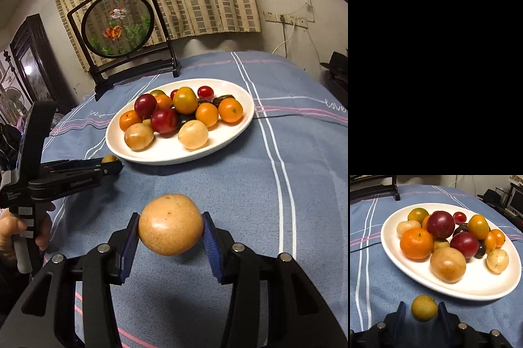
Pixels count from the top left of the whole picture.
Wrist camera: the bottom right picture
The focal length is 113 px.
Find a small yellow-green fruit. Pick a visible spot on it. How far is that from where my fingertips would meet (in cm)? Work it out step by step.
Where the fingertips would meet: pixel (421, 305), depth ≈ 13.1 cm
Small yellow-green fruit: pixel (424, 308), depth ≈ 10.8 cm
Forward = object depth − fingertip depth = 10.8 − 13.1 = -2.3 cm
Right of the fingertips ≈ 0.3 cm
Down from the fingertips ≈ -0.3 cm
Distance = √(forward² + right² + down²) = √((-2.3)² + 0.3² + (-0.3)²) = 2.3 cm
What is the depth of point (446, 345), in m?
0.099
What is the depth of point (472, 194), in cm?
96.5
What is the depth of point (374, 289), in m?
0.134
